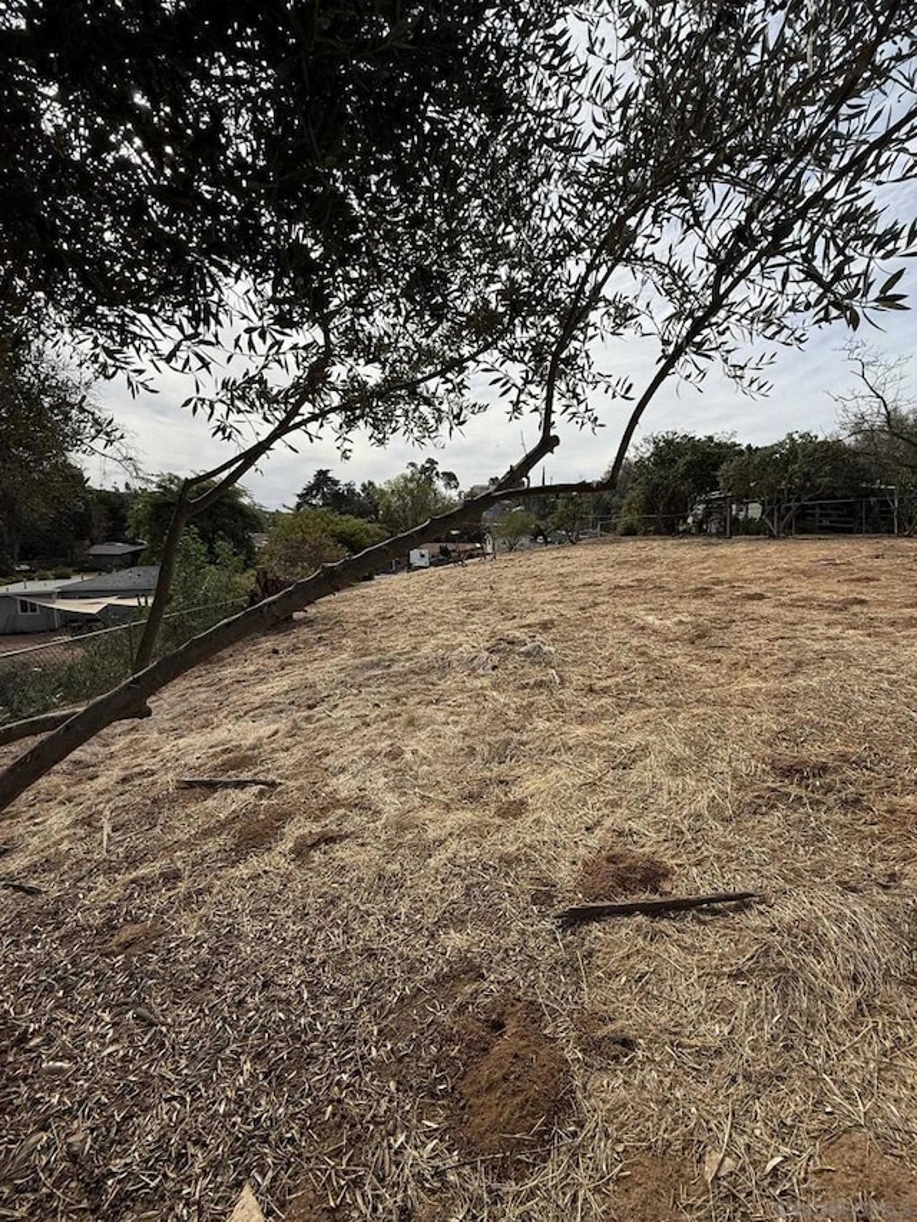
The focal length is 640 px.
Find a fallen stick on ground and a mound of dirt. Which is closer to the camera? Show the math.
Fallen stick on ground: at (651, 906), depth ≈ 181.9 cm
Mound of dirt: at (510, 1085), depth ≈ 153.3 cm
Depths: 153.3 < 181.9
Answer: mound of dirt
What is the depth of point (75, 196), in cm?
148.2
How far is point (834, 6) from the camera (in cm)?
139.0
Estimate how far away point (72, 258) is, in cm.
147.0
